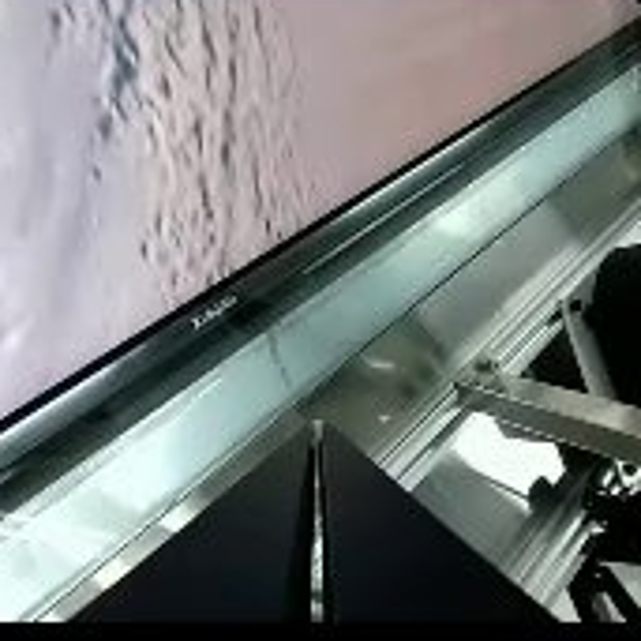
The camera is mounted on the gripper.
### I need to know: is the point at (x=91, y=39) over 20 cm from the camera?
yes

### the point at (x=234, y=357) or the point at (x=582, y=545) nearer to camera
the point at (x=234, y=357)

### What's the distance to the point at (x=567, y=91) from the camera position?
66.0 cm

### Which object, the point at (x=129, y=283) or the point at (x=320, y=361), has more distance to the camera?
the point at (x=320, y=361)

### Tell me the distance from the viewpoint to the point at (x=447, y=459).
51.9 cm

